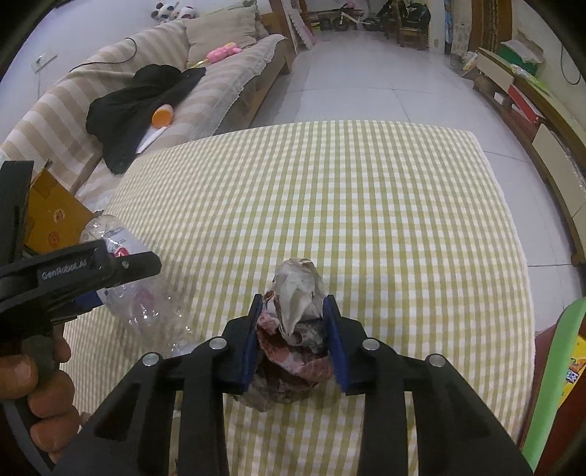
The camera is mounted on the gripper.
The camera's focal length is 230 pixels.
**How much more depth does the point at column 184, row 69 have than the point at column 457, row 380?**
89.0 centimetres

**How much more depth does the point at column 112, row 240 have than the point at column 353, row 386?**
8.4 centimetres

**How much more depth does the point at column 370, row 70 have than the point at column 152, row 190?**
101.2 centimetres

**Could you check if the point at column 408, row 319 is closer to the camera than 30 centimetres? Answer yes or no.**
yes

